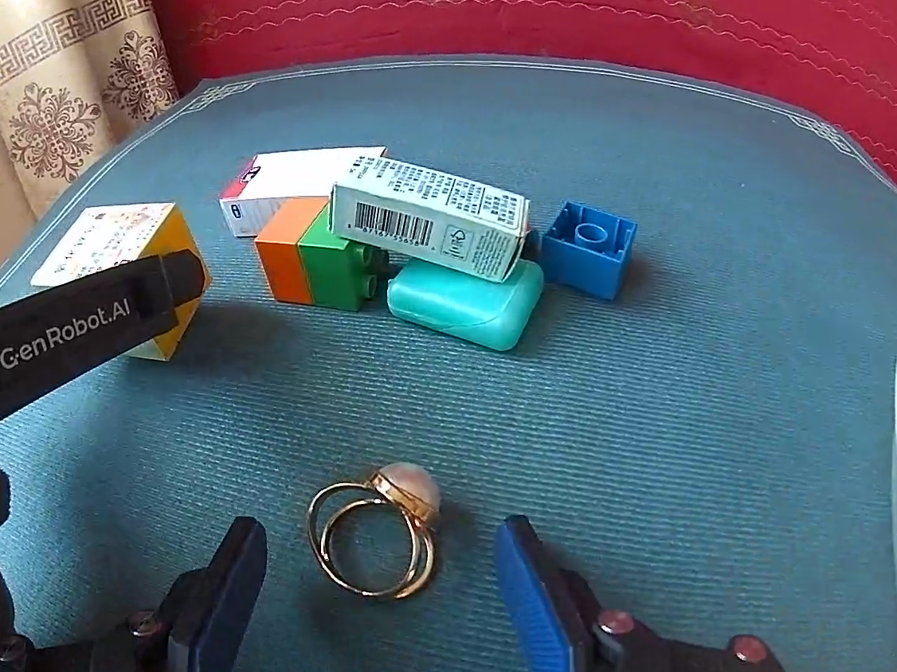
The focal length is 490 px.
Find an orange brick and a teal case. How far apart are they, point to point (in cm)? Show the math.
Orange brick: at (279, 239), depth ≈ 17.1 cm
Teal case: at (434, 296), depth ≈ 16.3 cm
Gap in the image plane ≈ 6.1 cm
Depth gap = 17.1 - 16.3 = 0.8 cm
Straight-line distance = √(gap in the image plane² + depth gap²) = √(6.1² + 0.8²) = 6.2 cm
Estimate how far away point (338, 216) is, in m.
0.156
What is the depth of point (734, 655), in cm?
6.1
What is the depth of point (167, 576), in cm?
12.9
